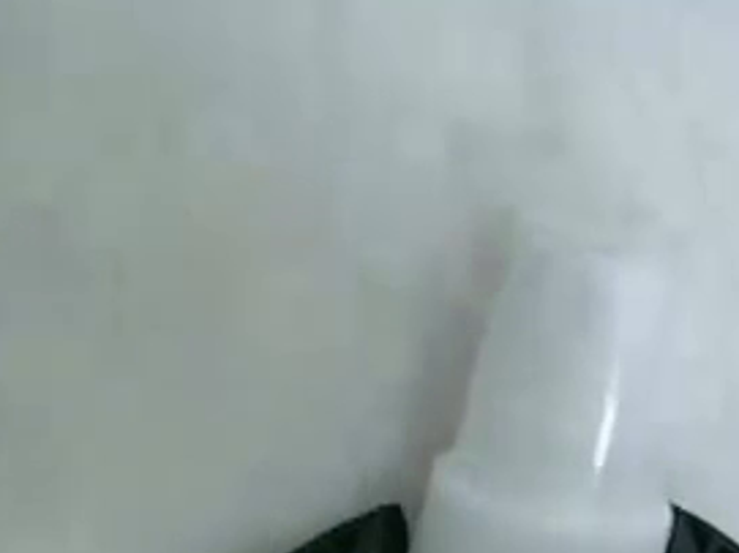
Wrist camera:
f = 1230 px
Need depth of the point at <6, 121> from the camera. In centimeters, please. Number only.

13.4

Range to the point at <644, 350> in centimeters? Number only.

13.5

Say the depth of the point at <241, 333>. In centimeters, please. Number only.

13.7

Estimate how far from the lens the point at <184, 151> is. In centimeters, please. Number only.

13.4

Report the depth value at the point at <432, 55>. In centimeters, please. Number only.

13.2

